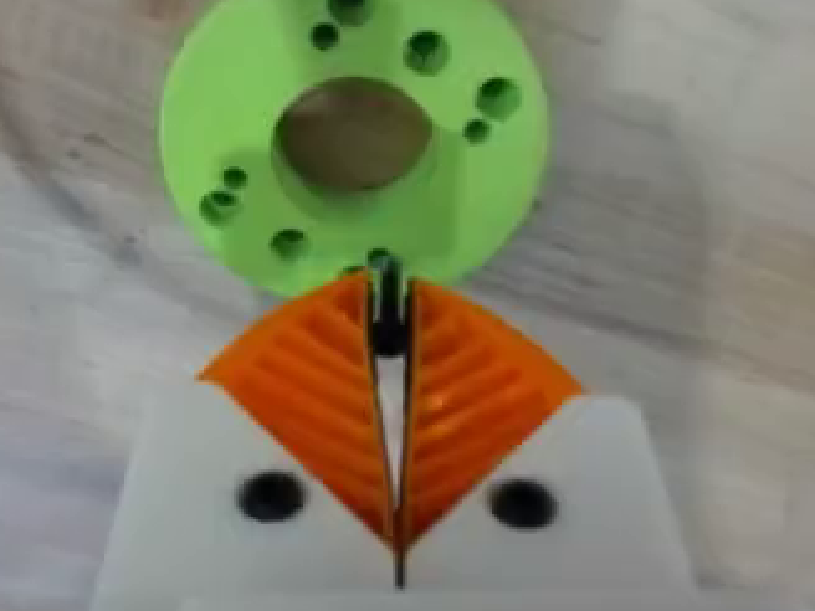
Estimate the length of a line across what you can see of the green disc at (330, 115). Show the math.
Real size ≈ 8.7 cm
Edges: (156, 129), (548, 98)
Size in the image = √((548 − 156)² + (129 − 98)²) = 393 px
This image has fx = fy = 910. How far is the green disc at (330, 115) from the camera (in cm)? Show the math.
Depth = focal length × real size / size in the image = 910 × 8.7 / 393 = 20.1 cm
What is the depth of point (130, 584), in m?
0.13
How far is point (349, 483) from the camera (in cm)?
15.1
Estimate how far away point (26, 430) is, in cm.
27.6
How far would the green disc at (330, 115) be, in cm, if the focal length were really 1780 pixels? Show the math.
Depth = focal length × real size / size in the image = 1780 × 8.7 / 393 = 39.4 cm
